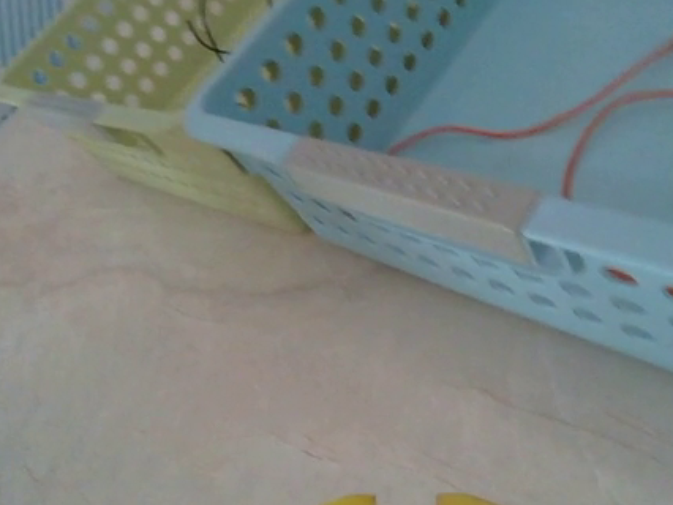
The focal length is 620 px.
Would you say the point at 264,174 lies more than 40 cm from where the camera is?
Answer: No
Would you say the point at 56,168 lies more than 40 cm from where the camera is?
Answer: Yes
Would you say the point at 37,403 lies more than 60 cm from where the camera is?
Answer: No
